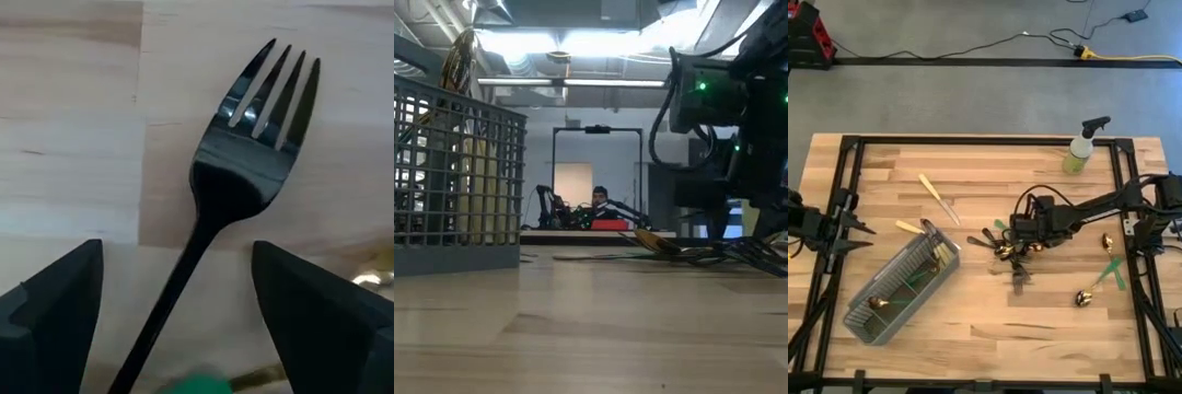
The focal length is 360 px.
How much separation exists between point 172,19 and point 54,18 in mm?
41

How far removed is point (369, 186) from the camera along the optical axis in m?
0.116

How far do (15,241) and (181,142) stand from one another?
6.0 centimetres

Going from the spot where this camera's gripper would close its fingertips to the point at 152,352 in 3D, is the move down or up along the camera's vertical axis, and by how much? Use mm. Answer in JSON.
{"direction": "down", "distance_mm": 27}

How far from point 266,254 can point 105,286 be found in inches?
1.87

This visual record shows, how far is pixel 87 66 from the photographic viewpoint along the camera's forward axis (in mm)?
115

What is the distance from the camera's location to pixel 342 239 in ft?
0.369

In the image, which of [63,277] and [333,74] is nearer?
[63,277]

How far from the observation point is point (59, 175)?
0.355ft

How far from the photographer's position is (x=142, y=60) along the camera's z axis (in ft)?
0.382

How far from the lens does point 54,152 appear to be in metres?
0.109

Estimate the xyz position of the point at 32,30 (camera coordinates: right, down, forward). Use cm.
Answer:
(-5.6, -5.7, 11.5)

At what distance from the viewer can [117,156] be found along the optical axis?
11.1 centimetres

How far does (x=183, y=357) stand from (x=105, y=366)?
0.023 m

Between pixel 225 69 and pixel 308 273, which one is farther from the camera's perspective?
pixel 225 69

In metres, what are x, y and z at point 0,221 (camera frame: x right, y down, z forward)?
(-0.062, 0.008, 0.104)

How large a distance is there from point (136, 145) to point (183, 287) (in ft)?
0.151

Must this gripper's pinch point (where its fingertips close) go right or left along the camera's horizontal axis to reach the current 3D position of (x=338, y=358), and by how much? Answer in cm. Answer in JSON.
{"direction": "right", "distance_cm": 3.2}

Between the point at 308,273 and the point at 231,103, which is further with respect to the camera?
the point at 231,103

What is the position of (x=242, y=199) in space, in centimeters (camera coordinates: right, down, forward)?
(1.2, 0.1, 10.4)

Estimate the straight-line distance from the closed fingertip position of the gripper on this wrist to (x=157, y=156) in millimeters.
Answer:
32

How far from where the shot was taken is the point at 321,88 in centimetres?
12.0

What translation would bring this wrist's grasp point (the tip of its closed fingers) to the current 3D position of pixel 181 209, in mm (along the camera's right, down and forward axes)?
(0, -14, 0)

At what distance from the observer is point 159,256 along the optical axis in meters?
0.107
